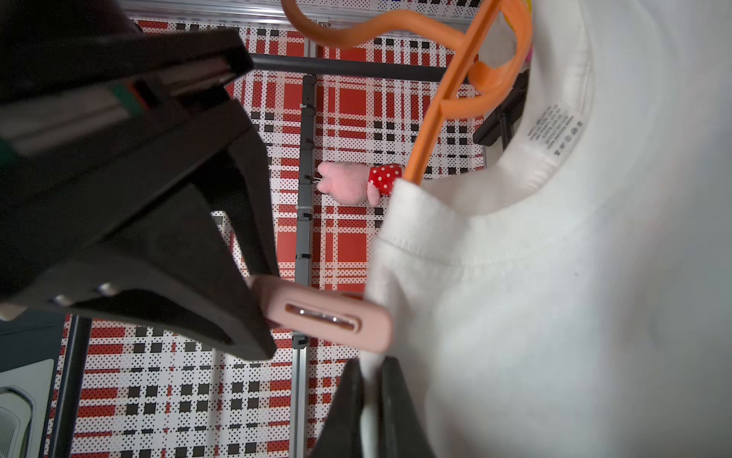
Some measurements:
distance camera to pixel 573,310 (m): 0.09
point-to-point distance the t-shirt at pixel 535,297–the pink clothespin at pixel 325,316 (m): 0.07
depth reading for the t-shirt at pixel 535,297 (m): 0.09
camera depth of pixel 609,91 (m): 0.10
